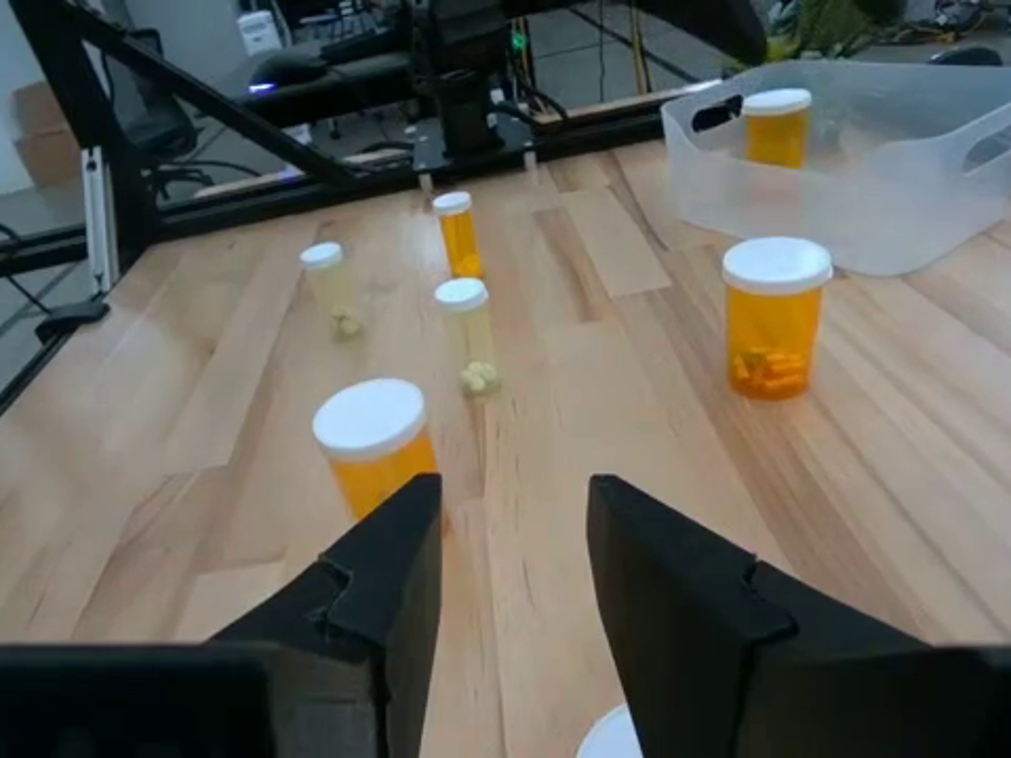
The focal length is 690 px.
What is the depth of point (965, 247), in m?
0.406
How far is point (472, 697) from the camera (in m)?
0.232
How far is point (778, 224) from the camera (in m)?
0.443
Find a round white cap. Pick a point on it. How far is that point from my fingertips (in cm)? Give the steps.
Where the fingertips would meet: at (528, 498), depth ≈ 10.9 cm
Round white cap: at (371, 417), depth ≈ 26.5 cm
Ahead = object depth - fingertip depth = 26.5 - 10.9 = 15.6 cm
Right of the fingertips ≈ -4.5 cm
Down from the fingertips ≈ -0.4 cm
Total distance = sqrt(ahead^2 + right^2 + down^2) = sqrt(15.6^2 + (-4.5)^2 + (-0.4)^2) = 16.2 cm
